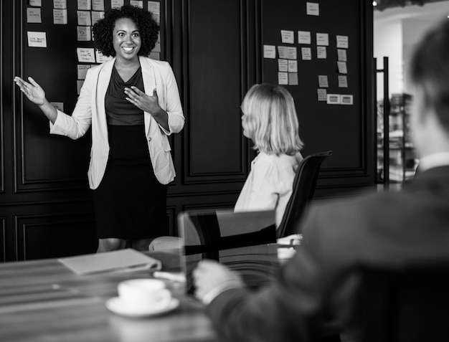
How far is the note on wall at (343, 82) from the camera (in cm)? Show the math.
Opposite edges: (342, 75), (342, 87)
Actual span ~ 11.4 cm
Span in pixels = 87 - 75 = 12 px
Focal length ~ 590 px
Depth = focal length * actual span / span in pixels = 590 * 11.4 / 12 = 560.5 cm
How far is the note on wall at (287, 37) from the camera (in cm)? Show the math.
Opposite edges: (287, 30), (287, 43)
Actual span ~ 11.3 cm
Span in pixels = 43 - 30 = 13 px
Depth = focal length * actual span / span in pixels = 590 * 11.3 / 13 = 512.8 cm
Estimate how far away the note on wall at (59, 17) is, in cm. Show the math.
Opposite edges: (60, 9), (60, 24)
Actual span ~ 11.1 cm
Span in pixels = 24 - 9 = 15 px
Depth = focal length * actual span / span in pixels = 590 * 11.1 / 15 = 436.6 cm
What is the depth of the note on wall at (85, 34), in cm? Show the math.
Opposite edges: (84, 26), (84, 41)
Actual span ~ 10.9 cm
Span in pixels = 41 - 26 = 15 px
Depth = focal length * actual span / span in pixels = 590 * 10.9 / 15 = 428.7 cm
